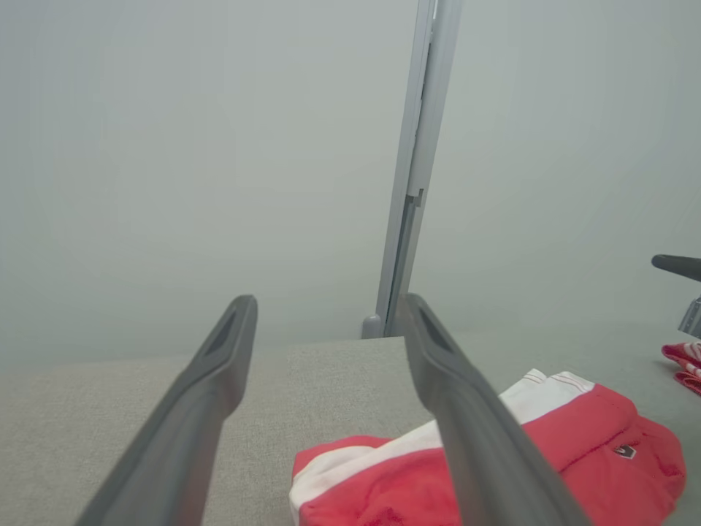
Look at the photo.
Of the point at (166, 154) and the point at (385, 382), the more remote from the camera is the point at (166, 154).
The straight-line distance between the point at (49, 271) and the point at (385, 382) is 519 mm.
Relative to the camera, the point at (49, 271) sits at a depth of 504 mm.
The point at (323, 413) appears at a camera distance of 302 mm.
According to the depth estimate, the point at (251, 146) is 552 mm from the camera.
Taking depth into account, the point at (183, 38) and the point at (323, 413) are 506 mm apart.
